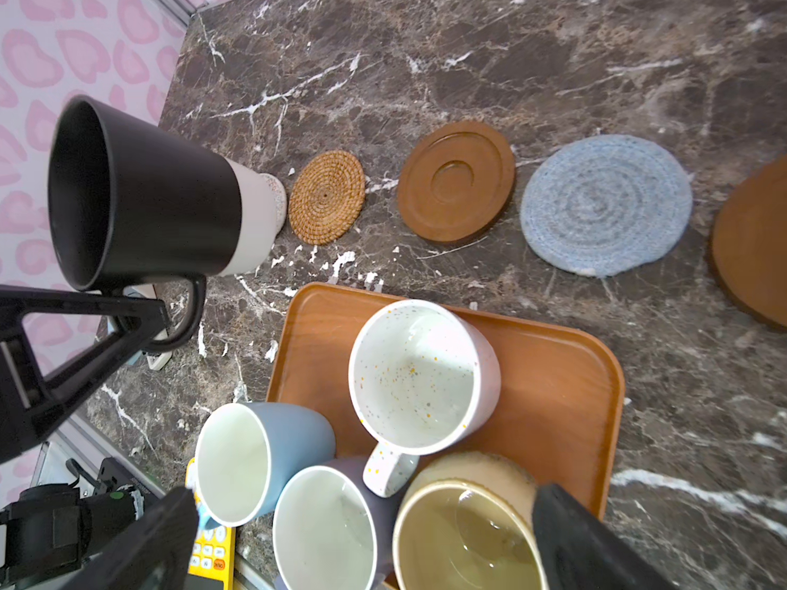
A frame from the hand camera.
[request] Compared with the speckled white mug at (418,374), does the black mug at (143,198) have more room between it and the photo's top edge?
[reply] No
[request] Consider two claims. First: the speckled white mug at (418,374) is farther from the lens than the black mug at (143,198). Second: the black mug at (143,198) is farther from the lens than the speckled white mug at (418,374). Which one is wrong, the second claim or the first claim?
[reply] The second claim
[request] Which of the image's two halves, right or left, should you print if you want the black mug at (143,198) in the print?
[reply] Left
[request] If a depth image from this camera shows near things brighter, would the black mug at (143,198) appear darker than the speckled white mug at (418,374)?
[reply] No
[request] Numbering them 1 and 2 from the left in this photo, which gets number 1, the black mug at (143,198) or the speckled white mug at (418,374)?
[reply] The black mug
[request] The orange-brown tray at (556,380) should sit in the middle of the final image. Trimming is not allowed, only adding canvas: which side, right or left?
[reply] Right
